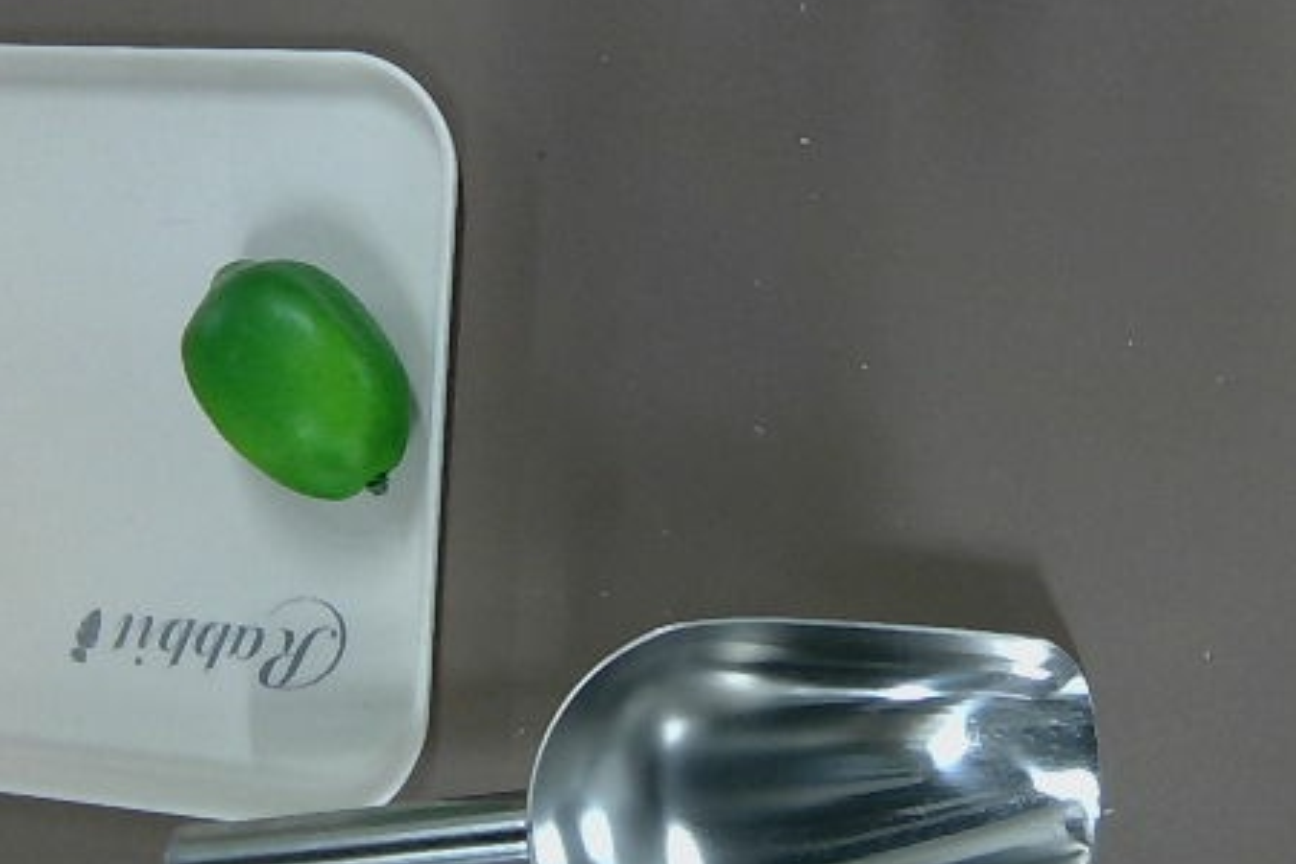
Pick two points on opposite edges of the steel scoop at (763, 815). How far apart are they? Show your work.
Real span ≈ 19.7 cm
Opposite edges: (335, 815), (1098, 815)
Span in pixels = 1098 − 335 = 763 px
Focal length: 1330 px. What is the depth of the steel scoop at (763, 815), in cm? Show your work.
Distance from the camera = focal length × real span / span in pixels = 1330 × 19.7 / 763 = 34.3 cm
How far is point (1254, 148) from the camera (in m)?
0.347
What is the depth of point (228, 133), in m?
0.393
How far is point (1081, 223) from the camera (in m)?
0.354
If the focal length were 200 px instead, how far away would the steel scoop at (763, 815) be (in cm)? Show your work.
Distance from the camera = focal length × real span / span in pixels = 200 × 19.7 / 763 = 5.2 cm
